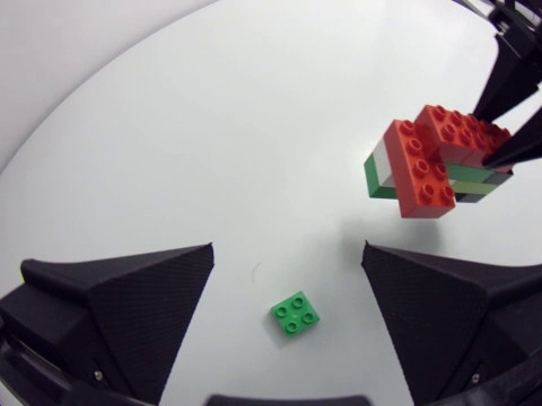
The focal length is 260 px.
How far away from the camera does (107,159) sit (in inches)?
12.36

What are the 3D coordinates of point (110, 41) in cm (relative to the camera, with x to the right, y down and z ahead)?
(-37.4, -35.3, 40.8)

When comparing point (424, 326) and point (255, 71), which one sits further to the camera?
point (255, 71)

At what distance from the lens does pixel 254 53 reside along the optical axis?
37.7 cm

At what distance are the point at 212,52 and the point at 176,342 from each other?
450 millimetres

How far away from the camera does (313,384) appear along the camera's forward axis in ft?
0.63

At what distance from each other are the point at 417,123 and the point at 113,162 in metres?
0.36

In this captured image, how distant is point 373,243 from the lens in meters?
0.24

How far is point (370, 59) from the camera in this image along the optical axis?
1.161 ft

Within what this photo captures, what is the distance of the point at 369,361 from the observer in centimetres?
19.4

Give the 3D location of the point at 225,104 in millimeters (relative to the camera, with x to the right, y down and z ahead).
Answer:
(-64, -135, 331)

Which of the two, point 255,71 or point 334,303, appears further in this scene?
point 255,71

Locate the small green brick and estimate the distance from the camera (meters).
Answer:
(295,312), 0.203 meters

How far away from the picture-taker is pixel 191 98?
13.50 inches

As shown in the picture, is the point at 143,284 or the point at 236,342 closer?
the point at 143,284

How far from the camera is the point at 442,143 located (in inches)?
4.78

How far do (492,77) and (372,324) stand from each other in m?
0.23

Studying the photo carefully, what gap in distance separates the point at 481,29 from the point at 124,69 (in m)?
0.96
